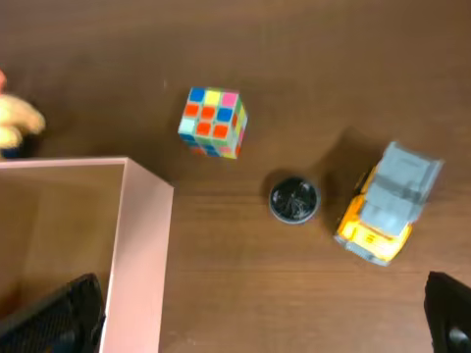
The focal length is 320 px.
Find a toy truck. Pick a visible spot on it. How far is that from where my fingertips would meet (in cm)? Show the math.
Where the fingertips would meet: at (254, 292), depth ≈ 9.5 cm
Toy truck: at (386, 207), depth ≈ 26.6 cm
Ahead = object depth - fingertip depth = 26.6 - 9.5 = 17.1 cm
Right of the fingertips ≈ 11.0 cm
Down from the fingertips ≈ -0.8 cm
Distance = √(ahead² + right² + down²) = √(17.1² + 11.0² + (-0.8)²) = 20.3 cm
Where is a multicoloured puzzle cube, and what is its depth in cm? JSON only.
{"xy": [213, 124], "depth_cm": 33.9}
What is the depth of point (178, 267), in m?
0.36
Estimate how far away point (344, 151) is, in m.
0.36
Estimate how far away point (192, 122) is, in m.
0.34
